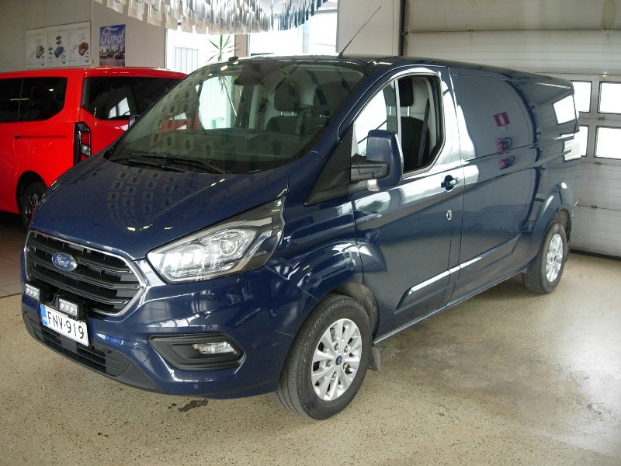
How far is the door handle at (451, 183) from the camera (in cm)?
441.1
